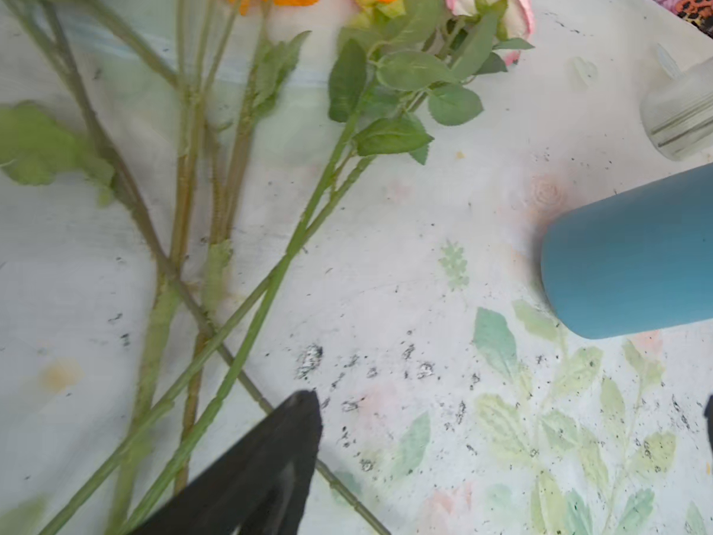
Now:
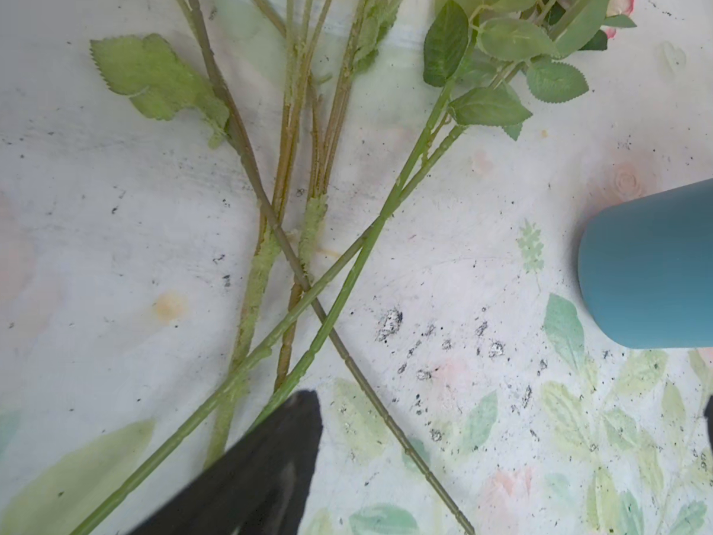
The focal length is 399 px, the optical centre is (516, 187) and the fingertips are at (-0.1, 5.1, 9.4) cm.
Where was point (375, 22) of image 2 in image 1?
[273, 66]
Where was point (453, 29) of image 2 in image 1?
[353, 66]
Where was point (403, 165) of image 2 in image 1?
[308, 201]
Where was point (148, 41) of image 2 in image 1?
[21, 108]
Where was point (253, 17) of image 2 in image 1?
[142, 73]
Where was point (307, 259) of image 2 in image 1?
[211, 306]
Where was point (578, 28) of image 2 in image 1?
[472, 55]
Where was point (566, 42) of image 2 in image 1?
[462, 68]
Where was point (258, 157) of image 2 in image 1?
[153, 210]
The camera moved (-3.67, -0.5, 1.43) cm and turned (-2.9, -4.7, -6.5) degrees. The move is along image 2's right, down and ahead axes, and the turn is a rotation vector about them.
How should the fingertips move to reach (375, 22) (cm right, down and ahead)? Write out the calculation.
Match in image 1: (273, 66)
Lens distortion: small
With the camera's turn undone = (273, 66) rotated by (2.9, 4.7, 6.5) degrees = (328, 25)
Disparity in x = 328 - 375 = -47 px
Pixels from centre = 328 - 516 = -188 px
Depth = (focal length · move right - pixels from centre · move ahead) / disparity = (399 · (-3.67) - (-188) · 1.43) / (-47) = (-1464.33 - (-268.84)) / (-47) = -1195.49 / (-47) = 25.4 cm
Right of the camera ≈ -8.9 cm
Down from the camera ≈ -9.7 cm
From the fingertips = (right, down, depth) - fingertips = (-8.9, -9.7, 25.4) - (-0.1, 5.1, 9.4) = (-8.8, -14.8, 16.0) cm
Would closing now pinch that exact spot? no
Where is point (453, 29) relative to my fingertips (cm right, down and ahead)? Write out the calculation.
Match in image 1: (353, 66)
Lens distortion: small
With the camera's turn undone = (353, 66) rotated by (2.9, 4.7, 6.5) degrees = (403, 32)
Disparity in x = 403 - 453 = -50 px
Pixels from centre = 403 - 516 = -113 px
Depth = (focal length · move right - pixels from centre · move ahead) / disparity = (399 · (-3.67) - (-113) · 1.43) / (-50) = (-1464.33 - (-161.59)) / (-50) = -1302.74 / (-50) = 26.1 cm
Right of the camera ≈ -4.1 cm
Down from the camera ≈ -9.6 cm
From the fingertips = (right, down, depth) - fingertips = (-4.1, -9.6, 26.1) - (-0.1, 5.1, 9.4) = (-4.0, -14.7, 16.7) cm
Would closing now pinch that exact spot? no
